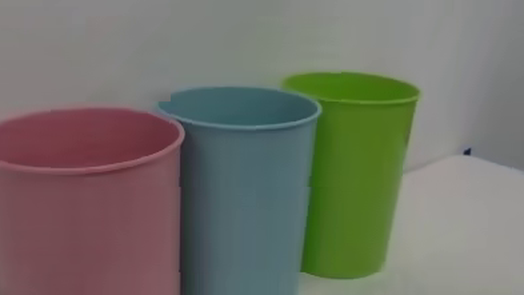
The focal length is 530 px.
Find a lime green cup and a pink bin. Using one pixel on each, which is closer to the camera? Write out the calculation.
Lime green cup: pixel (362, 135), depth ≈ 56.5 cm
Pink bin: pixel (87, 232), depth ≈ 37.8 cm
Depths: 37.8 < 56.5
Closer: pink bin
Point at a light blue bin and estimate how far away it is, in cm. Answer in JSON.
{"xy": [244, 170], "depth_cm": 47.2}
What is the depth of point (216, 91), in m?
0.593
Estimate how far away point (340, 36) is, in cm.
72.4
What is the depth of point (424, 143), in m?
0.982
